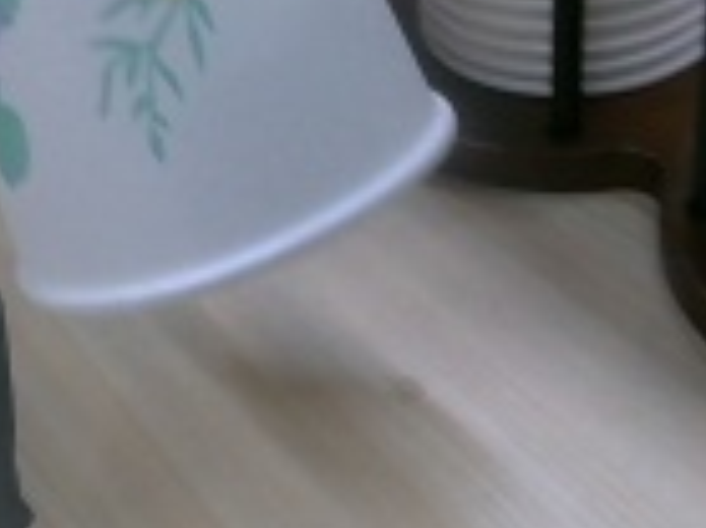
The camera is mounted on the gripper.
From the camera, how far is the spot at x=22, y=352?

22.6 centimetres

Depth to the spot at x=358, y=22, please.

15.0 centimetres

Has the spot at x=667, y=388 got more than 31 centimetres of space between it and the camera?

nope

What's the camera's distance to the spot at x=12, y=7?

13.6 centimetres

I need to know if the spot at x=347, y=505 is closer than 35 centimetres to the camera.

yep

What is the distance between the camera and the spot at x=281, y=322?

22.1 centimetres

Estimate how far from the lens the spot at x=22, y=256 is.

15.7 centimetres

